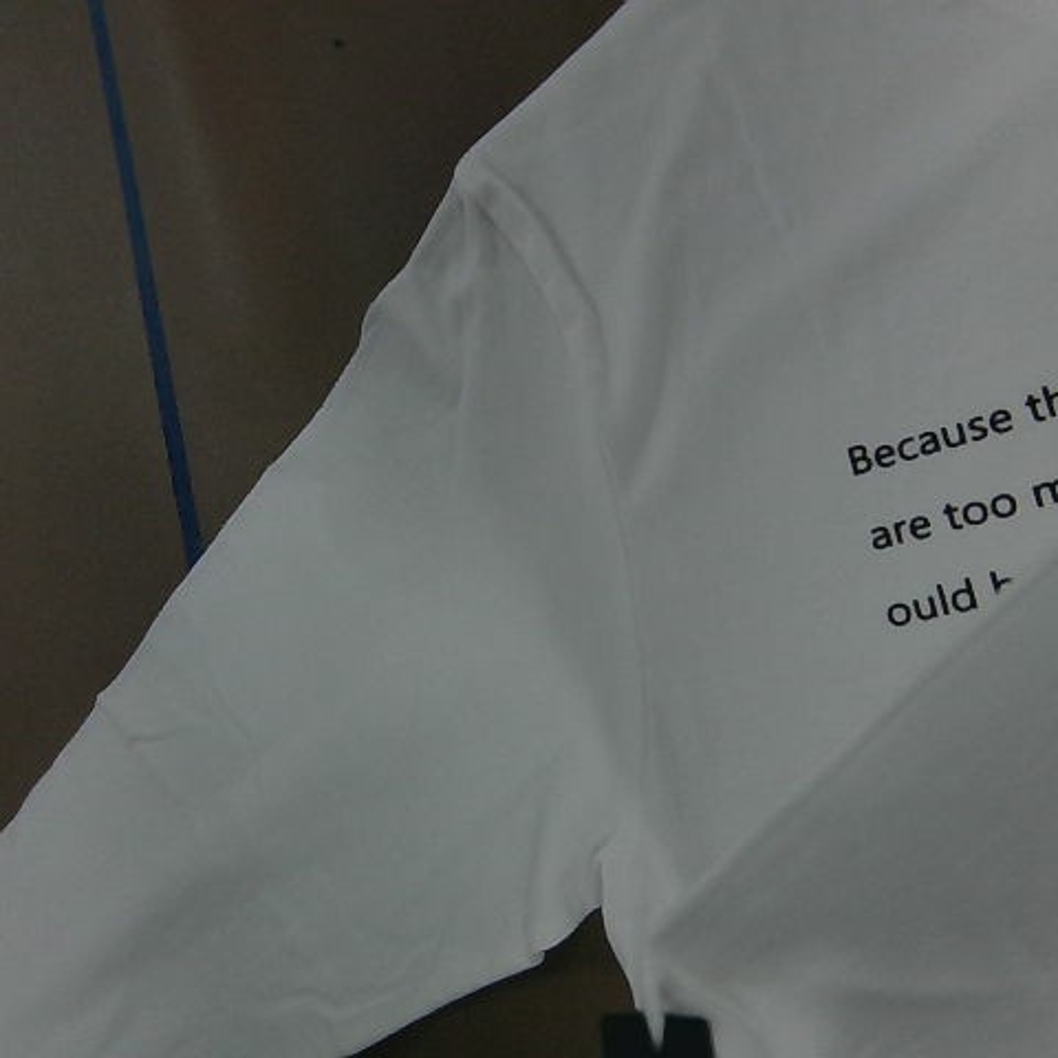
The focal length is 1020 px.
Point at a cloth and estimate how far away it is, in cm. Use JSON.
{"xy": [772, 358], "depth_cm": 31.3}
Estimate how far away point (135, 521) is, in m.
0.439
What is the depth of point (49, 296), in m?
0.466
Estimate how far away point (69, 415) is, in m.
0.459
